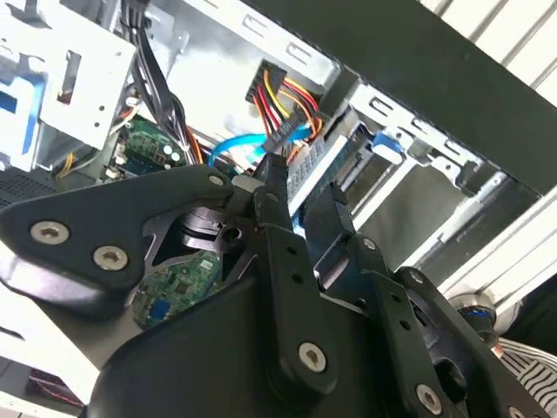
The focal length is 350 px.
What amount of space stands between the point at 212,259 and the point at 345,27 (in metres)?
0.326

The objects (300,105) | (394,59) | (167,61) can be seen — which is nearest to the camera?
(394,59)

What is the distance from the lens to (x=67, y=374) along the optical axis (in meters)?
0.062

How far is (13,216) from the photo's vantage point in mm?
64

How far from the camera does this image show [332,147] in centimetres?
20.1

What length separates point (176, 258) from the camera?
0.105 m

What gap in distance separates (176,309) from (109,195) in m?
0.423

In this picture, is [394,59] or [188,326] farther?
[394,59]

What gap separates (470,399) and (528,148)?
137mm

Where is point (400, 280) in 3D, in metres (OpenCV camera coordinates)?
(0.041, 0.024, 0.113)

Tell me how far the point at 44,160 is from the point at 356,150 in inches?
7.39

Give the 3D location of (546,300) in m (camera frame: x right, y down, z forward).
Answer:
(0.543, 0.188, 0.686)

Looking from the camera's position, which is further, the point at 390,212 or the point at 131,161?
the point at 131,161

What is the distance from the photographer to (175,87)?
33.0cm

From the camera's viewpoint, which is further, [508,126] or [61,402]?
[61,402]

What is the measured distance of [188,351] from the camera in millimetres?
61

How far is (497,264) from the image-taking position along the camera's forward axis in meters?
0.433

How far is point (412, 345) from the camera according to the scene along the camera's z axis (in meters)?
0.078

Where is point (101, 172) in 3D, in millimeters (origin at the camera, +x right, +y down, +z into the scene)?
(-188, -37, 369)

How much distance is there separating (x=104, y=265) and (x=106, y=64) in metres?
0.137

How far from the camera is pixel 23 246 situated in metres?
0.060

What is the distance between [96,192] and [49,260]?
0.93 inches

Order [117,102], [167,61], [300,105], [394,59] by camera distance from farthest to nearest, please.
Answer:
[167,61] → [300,105] → [117,102] → [394,59]
